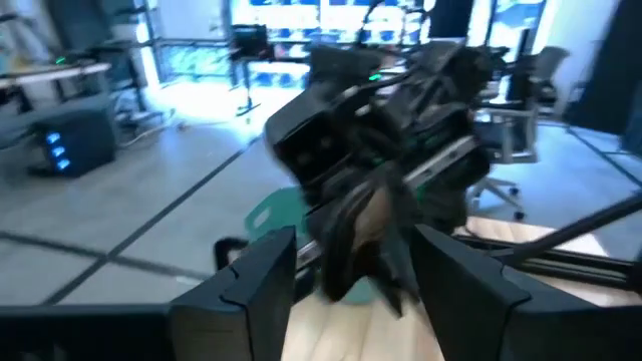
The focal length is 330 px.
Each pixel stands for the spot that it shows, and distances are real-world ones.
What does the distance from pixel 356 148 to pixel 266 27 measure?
4425 millimetres

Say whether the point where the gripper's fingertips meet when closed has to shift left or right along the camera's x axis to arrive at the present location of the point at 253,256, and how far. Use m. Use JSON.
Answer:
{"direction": "left", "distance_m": 0.028}

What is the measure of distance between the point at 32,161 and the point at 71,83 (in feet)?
2.725

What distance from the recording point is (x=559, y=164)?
10.067ft

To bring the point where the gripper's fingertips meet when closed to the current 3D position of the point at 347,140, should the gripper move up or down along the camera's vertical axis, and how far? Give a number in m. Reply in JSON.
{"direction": "up", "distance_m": 0.047}

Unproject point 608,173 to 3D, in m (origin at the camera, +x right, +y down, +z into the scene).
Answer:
(2.560, -0.088, 2.895)

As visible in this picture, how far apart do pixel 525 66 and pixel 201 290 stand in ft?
7.360

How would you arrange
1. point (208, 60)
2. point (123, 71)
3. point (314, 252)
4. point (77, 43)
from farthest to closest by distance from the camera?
point (208, 60) → point (123, 71) → point (77, 43) → point (314, 252)

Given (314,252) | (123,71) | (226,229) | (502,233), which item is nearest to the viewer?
(314,252)

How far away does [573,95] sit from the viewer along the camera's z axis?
384.8 cm

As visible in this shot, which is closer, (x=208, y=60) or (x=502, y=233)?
(x=502, y=233)

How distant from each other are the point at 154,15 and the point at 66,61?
199.2 cm

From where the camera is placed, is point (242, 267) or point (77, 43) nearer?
point (242, 267)

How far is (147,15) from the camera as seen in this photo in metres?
4.009

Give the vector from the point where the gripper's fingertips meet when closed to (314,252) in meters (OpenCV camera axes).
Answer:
(-0.017, 0.029, 0.121)

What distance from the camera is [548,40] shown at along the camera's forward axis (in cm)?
380.8

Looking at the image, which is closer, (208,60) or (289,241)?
(289,241)

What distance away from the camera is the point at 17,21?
2.731 m

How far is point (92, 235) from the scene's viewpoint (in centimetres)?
213.6

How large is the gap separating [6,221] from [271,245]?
3.133 metres

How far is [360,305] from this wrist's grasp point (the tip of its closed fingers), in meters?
0.506

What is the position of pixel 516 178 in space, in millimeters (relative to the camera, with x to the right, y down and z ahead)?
(1664, -42, 2801)

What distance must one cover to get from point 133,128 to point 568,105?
17.199 feet

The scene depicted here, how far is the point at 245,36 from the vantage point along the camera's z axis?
4.144m

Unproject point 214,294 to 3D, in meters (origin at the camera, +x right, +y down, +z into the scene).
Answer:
(-0.021, 0.021, 0.061)

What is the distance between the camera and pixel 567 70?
12.474 feet

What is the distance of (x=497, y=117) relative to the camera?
2220 millimetres
